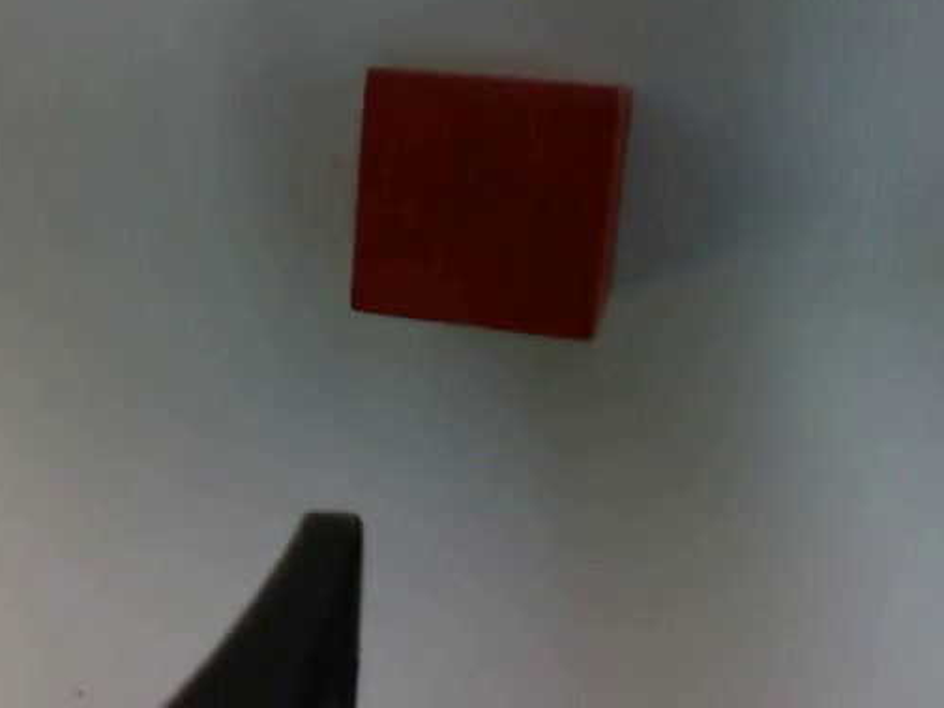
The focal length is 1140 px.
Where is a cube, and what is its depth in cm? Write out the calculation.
Position in the image: (491, 199)
Endpoints: (476, 327), (499, 77)
Apparent size = √((499 − 476)² + (327 − 77)²) = 251 px
Physical size ≈ 4.9 cm
Distance from the camera = focal length × physical size / apparent size = 1140 × 4.9 / 251 = 22.3 cm
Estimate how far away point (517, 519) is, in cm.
27.5
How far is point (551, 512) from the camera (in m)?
0.27
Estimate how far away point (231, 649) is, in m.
0.09
